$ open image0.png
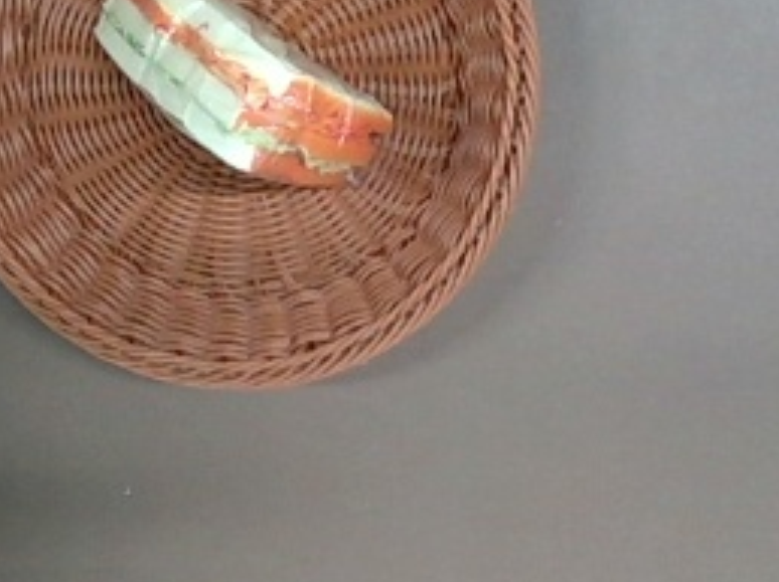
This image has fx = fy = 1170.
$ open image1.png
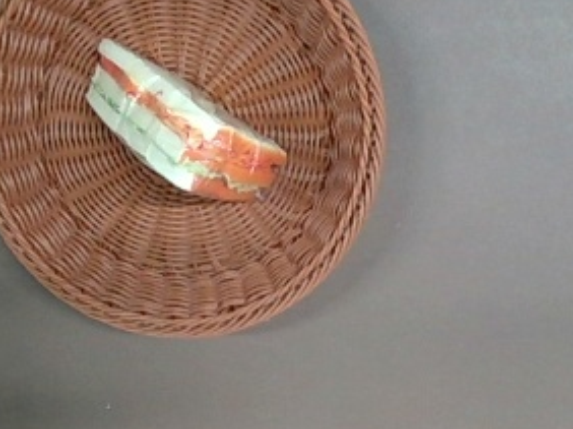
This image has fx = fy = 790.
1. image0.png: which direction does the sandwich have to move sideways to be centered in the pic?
Right.
